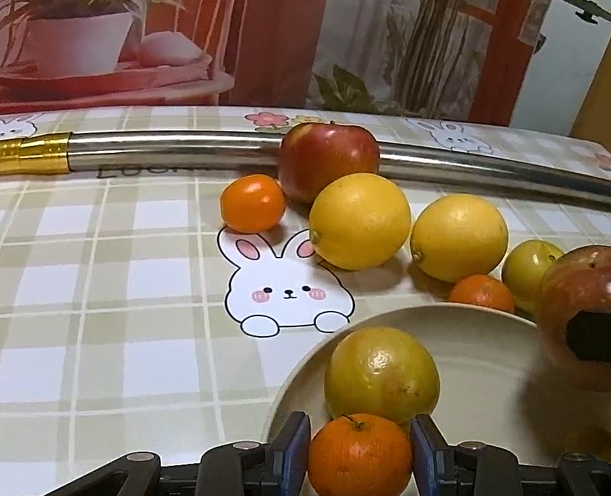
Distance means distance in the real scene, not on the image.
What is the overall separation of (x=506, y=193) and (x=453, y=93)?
0.402m

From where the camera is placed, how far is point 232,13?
0.591 meters

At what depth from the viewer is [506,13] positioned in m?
0.675

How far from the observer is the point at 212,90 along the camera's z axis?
2.146ft

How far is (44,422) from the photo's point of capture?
17.7cm

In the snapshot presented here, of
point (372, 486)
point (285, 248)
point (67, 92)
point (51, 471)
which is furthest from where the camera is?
point (67, 92)

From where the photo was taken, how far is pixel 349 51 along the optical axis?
2.204ft

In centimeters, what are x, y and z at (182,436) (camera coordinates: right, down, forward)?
(-5.3, 7.7, 18.6)

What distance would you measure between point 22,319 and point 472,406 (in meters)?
0.233

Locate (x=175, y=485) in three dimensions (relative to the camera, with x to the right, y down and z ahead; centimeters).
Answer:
(-2.8, 4.9, 9.0)

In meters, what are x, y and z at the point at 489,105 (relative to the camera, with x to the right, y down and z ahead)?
(0.314, -0.259, 0.780)

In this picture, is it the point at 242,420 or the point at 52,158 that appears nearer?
the point at 242,420

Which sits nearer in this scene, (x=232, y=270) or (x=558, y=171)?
(x=232, y=270)

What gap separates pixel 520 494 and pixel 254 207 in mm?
233

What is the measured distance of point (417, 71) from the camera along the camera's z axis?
71.4cm

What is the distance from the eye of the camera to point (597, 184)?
0.421 m

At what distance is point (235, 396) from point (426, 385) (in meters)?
0.086

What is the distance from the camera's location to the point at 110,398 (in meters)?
0.194

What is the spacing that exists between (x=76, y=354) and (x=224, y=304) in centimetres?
8.3

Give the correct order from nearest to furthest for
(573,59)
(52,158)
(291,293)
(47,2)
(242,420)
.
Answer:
(242,420)
(291,293)
(52,158)
(47,2)
(573,59)

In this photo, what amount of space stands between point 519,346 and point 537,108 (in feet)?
3.571

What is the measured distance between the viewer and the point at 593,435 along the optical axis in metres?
0.187

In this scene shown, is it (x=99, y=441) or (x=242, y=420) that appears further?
(x=242, y=420)
